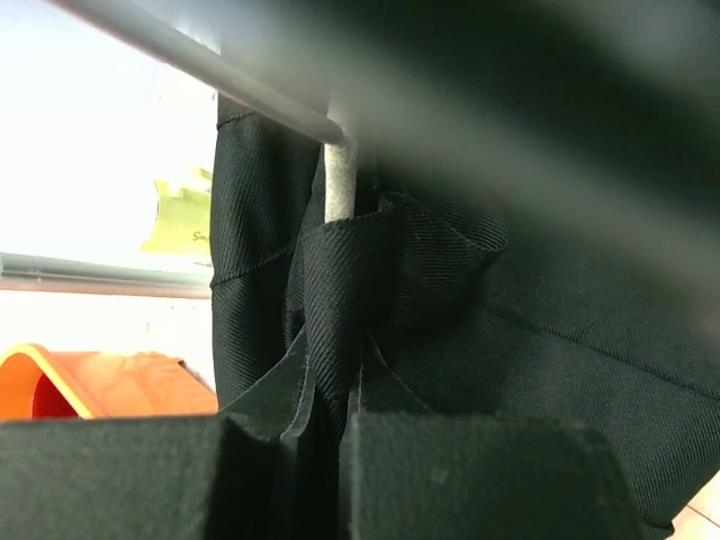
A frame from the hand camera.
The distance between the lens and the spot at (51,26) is 20.3 inches.
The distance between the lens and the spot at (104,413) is 13.7 inches.
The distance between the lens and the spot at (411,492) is 1.2 inches.
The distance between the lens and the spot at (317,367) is 3.8 inches.
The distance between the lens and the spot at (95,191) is 23.5 inches.
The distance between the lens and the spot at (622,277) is 7.1 inches.
